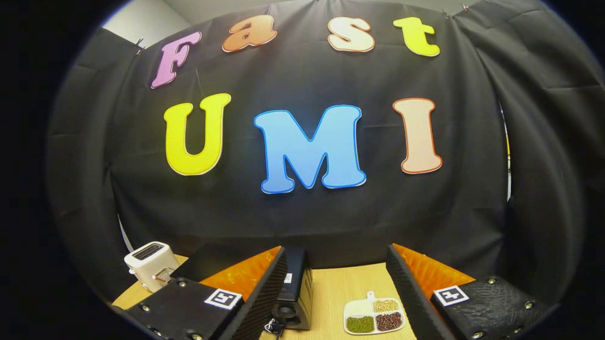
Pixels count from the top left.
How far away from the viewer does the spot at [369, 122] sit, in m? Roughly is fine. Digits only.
0.59
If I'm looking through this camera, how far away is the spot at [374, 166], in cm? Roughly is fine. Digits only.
60
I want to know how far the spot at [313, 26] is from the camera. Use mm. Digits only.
588
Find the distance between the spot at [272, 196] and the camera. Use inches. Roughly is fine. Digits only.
25
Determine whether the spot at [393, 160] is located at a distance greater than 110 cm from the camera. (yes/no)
no
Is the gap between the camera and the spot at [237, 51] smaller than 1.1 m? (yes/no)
yes
